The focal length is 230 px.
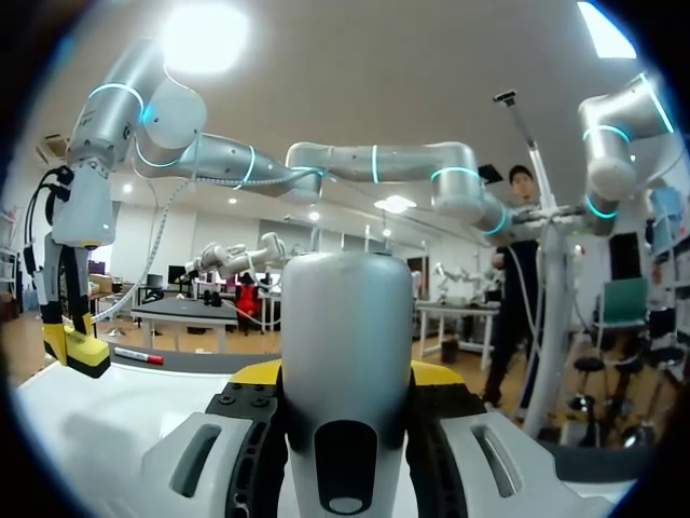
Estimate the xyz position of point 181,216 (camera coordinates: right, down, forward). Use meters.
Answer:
(-3.389, -1.016, 3.601)

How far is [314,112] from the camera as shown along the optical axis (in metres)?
1.915

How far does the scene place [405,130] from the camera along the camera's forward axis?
6.979 ft

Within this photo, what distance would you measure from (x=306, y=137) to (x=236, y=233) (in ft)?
9.294

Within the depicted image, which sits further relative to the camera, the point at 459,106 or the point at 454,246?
the point at 454,246

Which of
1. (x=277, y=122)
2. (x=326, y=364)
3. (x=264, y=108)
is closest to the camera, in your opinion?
(x=326, y=364)

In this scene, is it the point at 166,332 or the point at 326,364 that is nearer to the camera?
the point at 326,364

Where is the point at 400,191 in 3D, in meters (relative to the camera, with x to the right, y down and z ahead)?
(0.842, -1.263, 3.627)

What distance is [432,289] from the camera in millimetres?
5273

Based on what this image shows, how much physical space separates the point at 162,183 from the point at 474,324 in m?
5.874

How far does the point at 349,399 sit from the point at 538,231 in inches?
35.69

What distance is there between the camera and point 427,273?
542.6cm

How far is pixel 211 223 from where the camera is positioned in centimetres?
402.4

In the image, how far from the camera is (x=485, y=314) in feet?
7.608

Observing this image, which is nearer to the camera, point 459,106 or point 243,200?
point 459,106

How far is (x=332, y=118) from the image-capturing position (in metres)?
2.008

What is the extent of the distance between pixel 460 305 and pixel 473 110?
2536 millimetres

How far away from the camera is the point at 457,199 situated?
45.4cm

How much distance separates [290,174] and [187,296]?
14.703 feet

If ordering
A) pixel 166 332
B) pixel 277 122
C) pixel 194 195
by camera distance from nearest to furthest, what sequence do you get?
1. pixel 277 122
2. pixel 166 332
3. pixel 194 195

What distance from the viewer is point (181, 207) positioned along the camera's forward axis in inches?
141.48

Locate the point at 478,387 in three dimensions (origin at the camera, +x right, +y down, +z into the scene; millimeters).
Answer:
(1222, 1157, 1714)

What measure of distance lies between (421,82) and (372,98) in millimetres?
490
